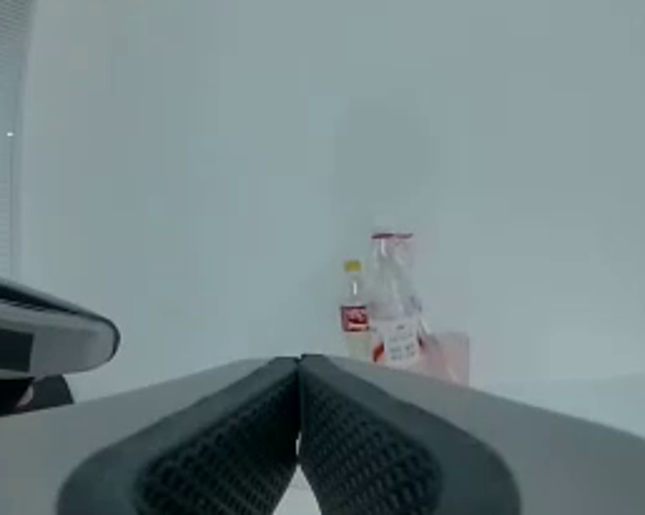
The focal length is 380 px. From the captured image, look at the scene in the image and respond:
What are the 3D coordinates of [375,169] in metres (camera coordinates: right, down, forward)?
(0.103, -0.167, 0.711)

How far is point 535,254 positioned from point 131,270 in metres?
1.067

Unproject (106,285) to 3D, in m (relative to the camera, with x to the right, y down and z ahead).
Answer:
(-0.716, 0.116, 1.177)

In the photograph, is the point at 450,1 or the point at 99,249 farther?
the point at 99,249

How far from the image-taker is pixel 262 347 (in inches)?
34.63

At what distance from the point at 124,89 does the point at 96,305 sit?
0.762 m

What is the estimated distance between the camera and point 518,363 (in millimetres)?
628

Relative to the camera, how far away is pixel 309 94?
76.2 cm

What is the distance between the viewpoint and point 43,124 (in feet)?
3.626

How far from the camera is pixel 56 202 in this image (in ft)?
3.793

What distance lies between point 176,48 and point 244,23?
271mm

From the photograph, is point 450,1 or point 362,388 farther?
point 450,1

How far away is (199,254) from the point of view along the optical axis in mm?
950

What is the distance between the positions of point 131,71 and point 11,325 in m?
1.256

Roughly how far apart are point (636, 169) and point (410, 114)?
40.4cm

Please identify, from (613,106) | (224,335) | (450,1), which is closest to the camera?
(613,106)

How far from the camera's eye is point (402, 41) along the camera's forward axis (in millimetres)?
654

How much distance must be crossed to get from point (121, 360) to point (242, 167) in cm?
78.4

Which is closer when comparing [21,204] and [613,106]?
[613,106]

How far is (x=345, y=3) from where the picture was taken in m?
0.701

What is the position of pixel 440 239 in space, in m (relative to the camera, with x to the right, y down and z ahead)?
(0.211, -0.027, 0.669)

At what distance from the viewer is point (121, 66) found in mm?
1112

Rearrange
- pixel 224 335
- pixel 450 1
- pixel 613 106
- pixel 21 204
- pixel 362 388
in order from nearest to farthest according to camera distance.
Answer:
pixel 362 388 → pixel 613 106 → pixel 450 1 → pixel 224 335 → pixel 21 204
